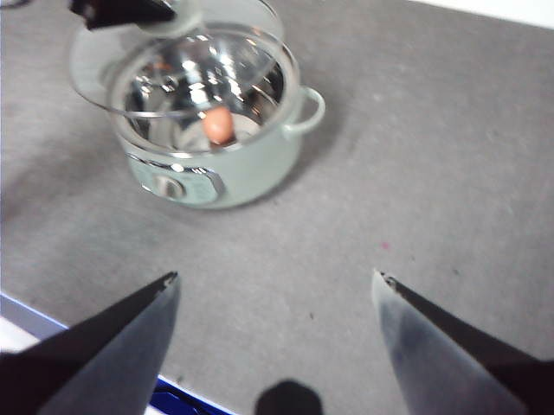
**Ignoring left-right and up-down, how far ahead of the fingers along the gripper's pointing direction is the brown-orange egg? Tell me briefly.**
Estimated 40.2 cm.

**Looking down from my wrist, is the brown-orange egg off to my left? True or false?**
True

